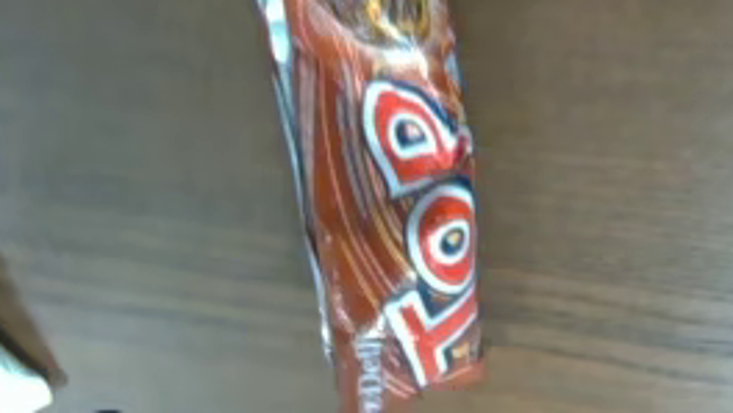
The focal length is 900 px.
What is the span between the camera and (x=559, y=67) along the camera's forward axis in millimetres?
229

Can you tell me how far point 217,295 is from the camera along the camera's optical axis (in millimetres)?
301

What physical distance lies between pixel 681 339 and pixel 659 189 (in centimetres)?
4.9

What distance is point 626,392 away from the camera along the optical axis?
270 mm

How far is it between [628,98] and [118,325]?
0.618 feet

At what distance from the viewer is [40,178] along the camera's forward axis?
0.986 ft

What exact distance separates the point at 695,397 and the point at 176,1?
0.620 ft

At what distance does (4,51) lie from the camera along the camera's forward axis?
282 mm

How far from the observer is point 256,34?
0.829 feet

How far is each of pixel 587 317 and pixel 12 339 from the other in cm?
20.1

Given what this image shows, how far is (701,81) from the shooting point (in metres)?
0.22

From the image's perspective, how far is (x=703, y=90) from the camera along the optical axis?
21.9 cm

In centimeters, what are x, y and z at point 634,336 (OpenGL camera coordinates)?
(7.9, -3.8, -26.0)

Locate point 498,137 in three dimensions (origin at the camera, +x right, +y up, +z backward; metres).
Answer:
(0.037, 0.019, -0.244)

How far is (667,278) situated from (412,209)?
77mm

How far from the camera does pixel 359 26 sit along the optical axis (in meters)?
0.21

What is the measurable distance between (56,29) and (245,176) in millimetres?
68

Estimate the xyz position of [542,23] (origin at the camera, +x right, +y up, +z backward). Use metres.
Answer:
(0.045, 0.047, -0.225)
